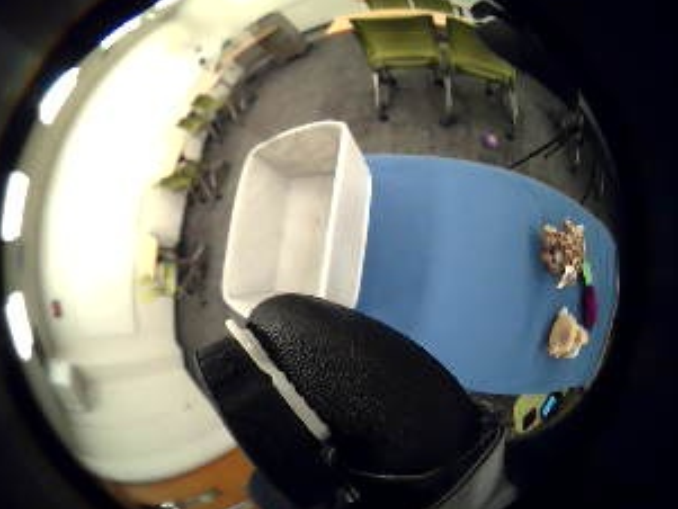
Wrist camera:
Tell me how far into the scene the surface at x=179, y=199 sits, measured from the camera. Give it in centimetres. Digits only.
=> 154.7
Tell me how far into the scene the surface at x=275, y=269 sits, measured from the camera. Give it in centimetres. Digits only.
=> 41.7
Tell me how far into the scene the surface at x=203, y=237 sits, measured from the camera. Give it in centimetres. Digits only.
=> 157.2
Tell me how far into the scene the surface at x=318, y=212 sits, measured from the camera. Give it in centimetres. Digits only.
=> 39.4
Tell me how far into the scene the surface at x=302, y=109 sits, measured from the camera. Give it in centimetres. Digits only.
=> 129.7
